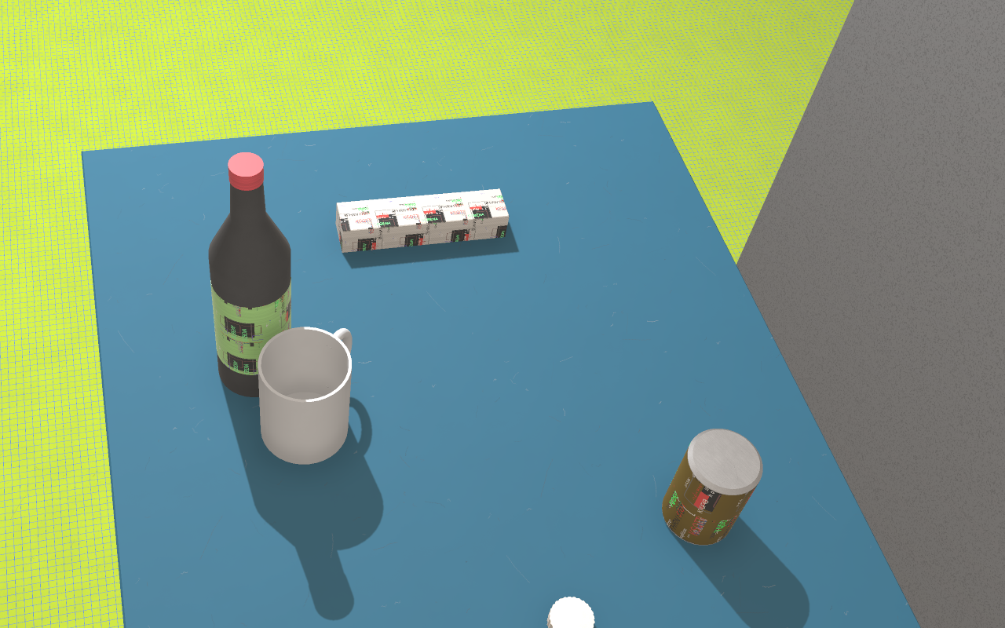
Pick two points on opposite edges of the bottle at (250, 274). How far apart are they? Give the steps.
Physical size ≈ 7.4 cm
Opposite edges: (210, 274), (290, 274)
Apparent size = 290 - 210 = 80 px
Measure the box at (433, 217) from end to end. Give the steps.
Physical size ≈ 20.1 cm
Opposite edges: (337, 227), (507, 211)
Apparent size = √((507 - 337)² + (227 - 211)²) = 171 px
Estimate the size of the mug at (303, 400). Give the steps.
Physical size ≈ 13.8 cm
Opposite edges: (302, 464), (305, 327)
Apparent size = √((305 - 302)² + (464 - 327)²) = 137 px
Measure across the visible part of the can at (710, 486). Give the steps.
Physical size ≈ 7.1 cm
Opposite edges: (677, 470), (745, 504)
Apparent size = √((745 - 677)² + (504 - 470)²) = 76 px
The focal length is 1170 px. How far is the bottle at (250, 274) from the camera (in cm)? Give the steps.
Depth = focal length × physical size / apparent size = 1170 × 7.4 / 80 = 108.2 cm
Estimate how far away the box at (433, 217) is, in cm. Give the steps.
Depth = focal length × physical size / apparent size = 1170 × 20.1 / 171 = 137.5 cm
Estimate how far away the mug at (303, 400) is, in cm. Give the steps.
Depth = focal length × physical size / apparent size = 1170 × 13.8 / 137 = 117.9 cm
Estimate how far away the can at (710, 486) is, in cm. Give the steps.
Depth = focal length × physical size / apparent size = 1170 × 7.1 / 76 = 109.3 cm
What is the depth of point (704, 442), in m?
1.129
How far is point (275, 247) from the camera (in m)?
1.078
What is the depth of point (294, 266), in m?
1.337
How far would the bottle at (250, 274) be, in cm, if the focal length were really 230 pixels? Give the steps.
Depth = focal length × physical size / apparent size = 230 × 7.4 / 80 = 21.3 cm
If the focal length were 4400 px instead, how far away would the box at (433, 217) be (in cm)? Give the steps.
Depth = focal length × physical size / apparent size = 4400 × 20.1 / 171 = 517.2 cm
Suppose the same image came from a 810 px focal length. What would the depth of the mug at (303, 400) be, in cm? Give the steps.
Depth = focal length × physical size / apparent size = 810 × 13.8 / 137 = 81.6 cm
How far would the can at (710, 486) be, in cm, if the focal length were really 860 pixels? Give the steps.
Depth = focal length × physical size / apparent size = 860 × 7.1 / 76 = 80.3 cm
